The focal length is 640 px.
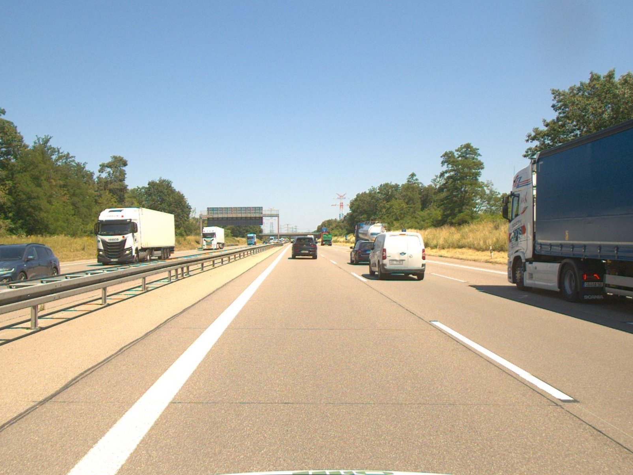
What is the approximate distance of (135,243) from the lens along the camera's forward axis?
151 feet

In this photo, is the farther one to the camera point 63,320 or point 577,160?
point 577,160

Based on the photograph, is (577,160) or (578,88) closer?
(577,160)

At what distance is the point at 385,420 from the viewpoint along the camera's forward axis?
550 cm

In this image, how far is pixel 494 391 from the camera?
259 inches

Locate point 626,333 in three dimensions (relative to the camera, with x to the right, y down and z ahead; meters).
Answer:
(5.12, 1.52, 10.65)

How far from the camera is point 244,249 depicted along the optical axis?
49612mm

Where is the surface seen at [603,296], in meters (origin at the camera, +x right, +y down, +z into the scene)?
(6.70, 1.30, 14.99)

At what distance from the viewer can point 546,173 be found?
18575mm

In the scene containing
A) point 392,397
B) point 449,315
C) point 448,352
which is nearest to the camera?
point 392,397

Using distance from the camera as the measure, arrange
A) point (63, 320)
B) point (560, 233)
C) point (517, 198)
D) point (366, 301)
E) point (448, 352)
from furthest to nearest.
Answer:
point (517, 198) > point (560, 233) > point (366, 301) > point (63, 320) > point (448, 352)

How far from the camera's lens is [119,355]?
8353 millimetres

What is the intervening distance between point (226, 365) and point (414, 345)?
3.06m

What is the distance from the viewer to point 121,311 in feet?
44.4

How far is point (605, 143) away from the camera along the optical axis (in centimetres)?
1486

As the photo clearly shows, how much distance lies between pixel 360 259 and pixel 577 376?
31268 mm

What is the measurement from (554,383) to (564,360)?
4.54 ft

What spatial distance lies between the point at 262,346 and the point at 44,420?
4.05 meters

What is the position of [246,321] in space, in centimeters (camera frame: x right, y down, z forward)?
(-133, 149, 1201)

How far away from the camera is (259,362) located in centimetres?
789

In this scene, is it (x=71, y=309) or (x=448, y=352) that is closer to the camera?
(x=448, y=352)

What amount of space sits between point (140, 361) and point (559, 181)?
13.1 m

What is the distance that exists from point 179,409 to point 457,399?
264 centimetres
